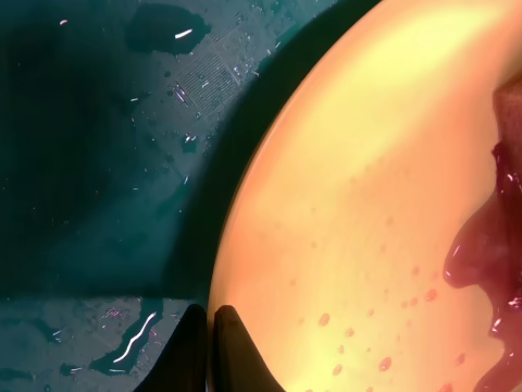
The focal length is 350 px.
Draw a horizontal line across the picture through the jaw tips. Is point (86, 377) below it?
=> Yes.
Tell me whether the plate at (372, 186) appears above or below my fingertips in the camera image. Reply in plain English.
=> The plate at (372, 186) appears above the fingertips in the camera image.
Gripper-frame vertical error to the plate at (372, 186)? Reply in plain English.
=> In the wrist camera image, the vertical offset of the plate at (372, 186) from the gripper's pointing line is 2.7 centimeters up.
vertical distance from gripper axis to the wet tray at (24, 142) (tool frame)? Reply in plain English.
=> In the end effector's frame, the wet tray at (24, 142)'s up/down displacement from the approach line is 4.7 centimeters up.
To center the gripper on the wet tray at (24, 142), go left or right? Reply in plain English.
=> The wet tray at (24, 142) lies to the gripper's left.
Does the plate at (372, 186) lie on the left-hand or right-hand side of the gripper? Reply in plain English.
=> To bring the tool in line with the plate at (372, 186), nudge it right.
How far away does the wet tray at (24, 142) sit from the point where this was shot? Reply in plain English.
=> In camera coordinates, the wet tray at (24, 142) has a depth of 8.5 centimeters.
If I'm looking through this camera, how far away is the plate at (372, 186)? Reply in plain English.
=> The camera is separated from the plate at (372, 186) by 10.8 centimeters.
